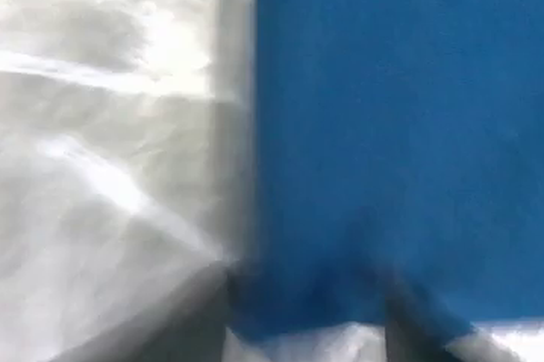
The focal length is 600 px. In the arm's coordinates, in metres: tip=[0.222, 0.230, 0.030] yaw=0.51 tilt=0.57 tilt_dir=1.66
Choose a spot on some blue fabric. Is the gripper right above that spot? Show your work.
Blue fabric: at (526, 55)
Where the gripper would land: (289, 249)
Offset right in the image ~ 0.063 m
Offset up in the image ~ 0.051 m
Image right, in the arm's axes = (cos(yaw), sin(yaw)) = (cos(0.51), sin(0.51)) = (0.873, 0.488)
Image up, in the arm's axes = (-sin(yaw), cos(yaw)) = (-0.488, 0.873)
Move = offset right * image right + offset up * image up = 0.063 * (0.873, 0.488) + 0.051 * (-0.488, 0.873) = (0.030, 0.075) m
Goal = tip + move = (0.222, 0.230) + (0.030, 0.075) = (0.252, 0.305) m
Length of the move = sqrt(0.030**2 + 0.075**2) = 0.081 m
Lined up (within 0.02 m)? 0.081 >= 0.02, so no
